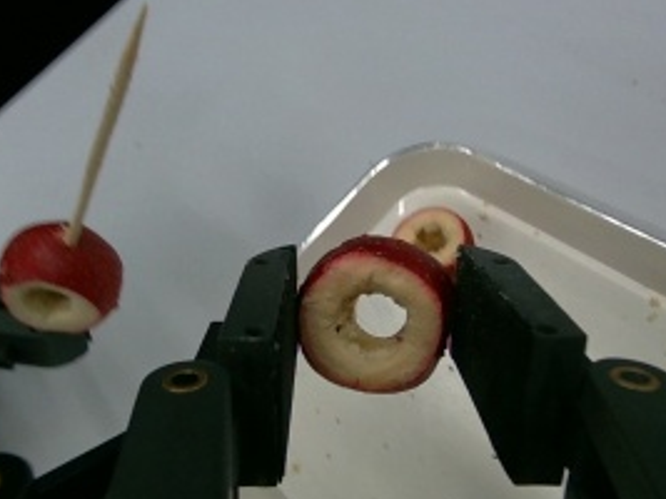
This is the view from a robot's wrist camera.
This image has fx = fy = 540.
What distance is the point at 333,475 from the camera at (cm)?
18.1 centimeters.
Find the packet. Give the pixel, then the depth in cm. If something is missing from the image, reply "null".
null
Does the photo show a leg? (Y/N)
N.
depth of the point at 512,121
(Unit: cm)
22.8 centimeters.
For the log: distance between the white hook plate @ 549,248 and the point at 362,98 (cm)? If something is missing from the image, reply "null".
null
